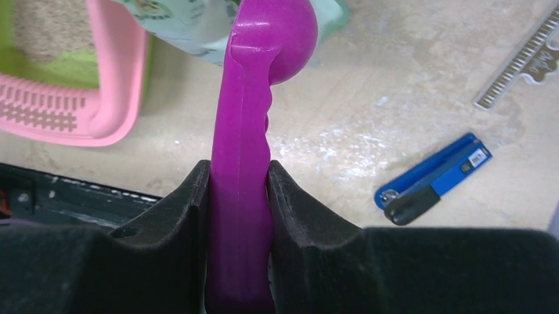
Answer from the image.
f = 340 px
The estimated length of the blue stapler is 5.7 inches.
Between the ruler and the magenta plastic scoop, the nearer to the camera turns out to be the magenta plastic scoop.
